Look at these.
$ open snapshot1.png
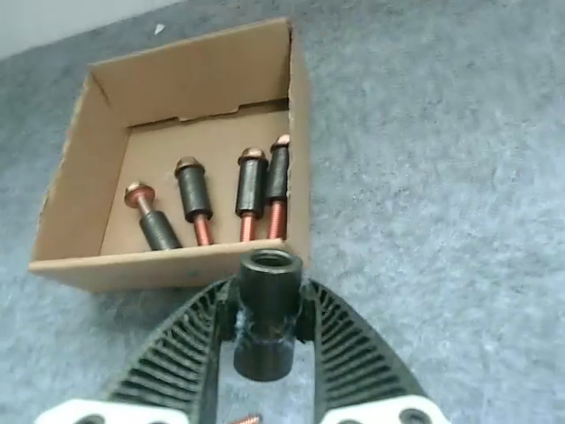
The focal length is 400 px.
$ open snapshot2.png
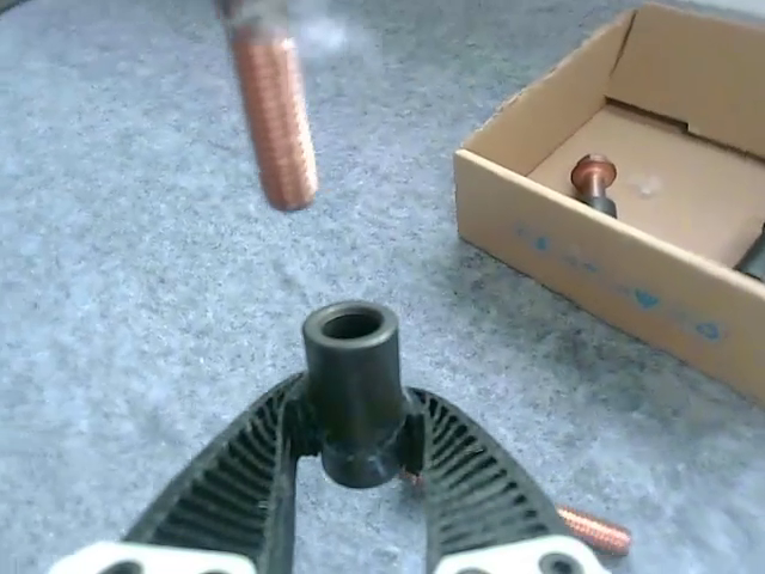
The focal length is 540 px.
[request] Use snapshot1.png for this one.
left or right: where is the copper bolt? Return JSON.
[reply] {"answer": "left"}
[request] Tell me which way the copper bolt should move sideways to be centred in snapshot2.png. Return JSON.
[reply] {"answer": "right"}
